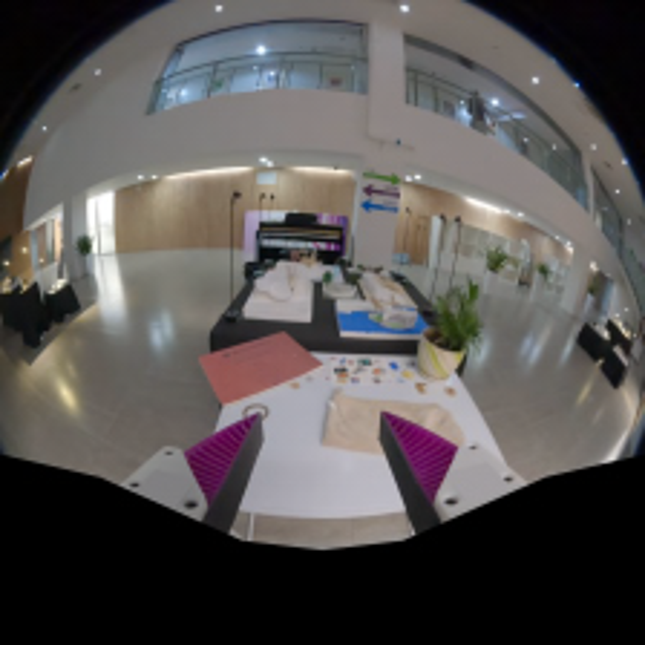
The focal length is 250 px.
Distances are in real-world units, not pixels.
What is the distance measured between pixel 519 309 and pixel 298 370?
526.2 cm

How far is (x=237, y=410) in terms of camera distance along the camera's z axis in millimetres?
653

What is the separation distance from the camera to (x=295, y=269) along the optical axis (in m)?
1.56

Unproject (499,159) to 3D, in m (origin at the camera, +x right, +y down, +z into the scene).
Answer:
(3.063, -2.805, 2.776)

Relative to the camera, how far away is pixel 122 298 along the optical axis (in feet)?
10.10

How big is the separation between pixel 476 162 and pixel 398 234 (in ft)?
8.93

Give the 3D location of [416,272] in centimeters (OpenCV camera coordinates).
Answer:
(204.6, -108.8, 521.3)

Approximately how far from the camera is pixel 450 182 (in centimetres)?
368.2

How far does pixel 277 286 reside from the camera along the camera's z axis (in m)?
1.25

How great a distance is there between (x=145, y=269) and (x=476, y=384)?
5991mm

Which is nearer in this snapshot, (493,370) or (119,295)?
(493,370)

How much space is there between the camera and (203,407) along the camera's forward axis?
1.60m

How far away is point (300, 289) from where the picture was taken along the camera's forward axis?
1.37 metres

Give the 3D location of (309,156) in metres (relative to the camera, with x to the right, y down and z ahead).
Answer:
(-0.224, -2.745, 3.552)

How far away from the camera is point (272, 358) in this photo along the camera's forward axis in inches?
34.32

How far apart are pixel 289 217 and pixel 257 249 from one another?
2.441 feet

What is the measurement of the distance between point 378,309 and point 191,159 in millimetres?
4137

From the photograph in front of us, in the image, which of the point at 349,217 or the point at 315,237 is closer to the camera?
the point at 315,237

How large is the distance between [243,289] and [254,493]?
127.3 cm

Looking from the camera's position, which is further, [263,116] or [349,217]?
[349,217]

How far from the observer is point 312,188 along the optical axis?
201.37 inches

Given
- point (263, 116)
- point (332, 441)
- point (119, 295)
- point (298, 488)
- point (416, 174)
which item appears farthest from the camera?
point (416, 174)

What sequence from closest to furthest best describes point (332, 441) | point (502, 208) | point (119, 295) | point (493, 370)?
point (332, 441)
point (493, 370)
point (119, 295)
point (502, 208)
